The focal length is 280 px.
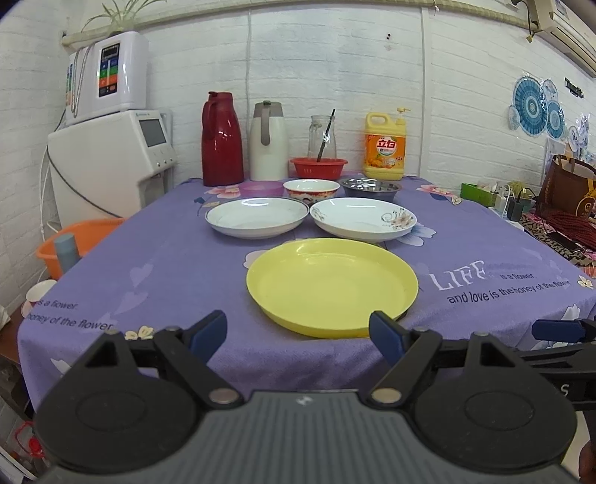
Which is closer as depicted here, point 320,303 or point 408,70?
point 320,303

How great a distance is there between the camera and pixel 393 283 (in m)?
0.300

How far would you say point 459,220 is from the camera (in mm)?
521

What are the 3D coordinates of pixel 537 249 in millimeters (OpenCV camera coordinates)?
(424, 3, 382)

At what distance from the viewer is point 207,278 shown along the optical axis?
0.314 m

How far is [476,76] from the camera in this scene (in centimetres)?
86.4

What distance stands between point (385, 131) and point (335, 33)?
42.4 centimetres

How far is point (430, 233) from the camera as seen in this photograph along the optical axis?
1.479 ft

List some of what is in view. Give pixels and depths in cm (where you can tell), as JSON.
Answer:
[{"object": "purple-clothed table", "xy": [178, 268], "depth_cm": 33.2}, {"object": "flowered white plate", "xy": [363, 220], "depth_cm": 49.7}, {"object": "steel bowl", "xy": [370, 186]}, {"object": "small purple bowl", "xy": [260, 187]}, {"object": "red thermos", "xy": [221, 141], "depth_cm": 77.5}, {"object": "red basket", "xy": [319, 167], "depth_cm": 80.8}]

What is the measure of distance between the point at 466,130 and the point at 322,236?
3.199ft

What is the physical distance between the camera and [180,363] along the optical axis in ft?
0.231

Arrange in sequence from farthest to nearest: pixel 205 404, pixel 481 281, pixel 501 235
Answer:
pixel 501 235
pixel 481 281
pixel 205 404

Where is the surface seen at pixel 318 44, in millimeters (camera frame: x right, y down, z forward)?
(41, -726, 800)

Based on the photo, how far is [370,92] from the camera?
0.891 m

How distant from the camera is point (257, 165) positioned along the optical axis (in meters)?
0.827

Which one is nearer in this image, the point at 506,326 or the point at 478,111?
the point at 506,326

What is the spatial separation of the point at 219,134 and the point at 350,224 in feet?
1.763

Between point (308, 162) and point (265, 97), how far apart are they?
0.314 m
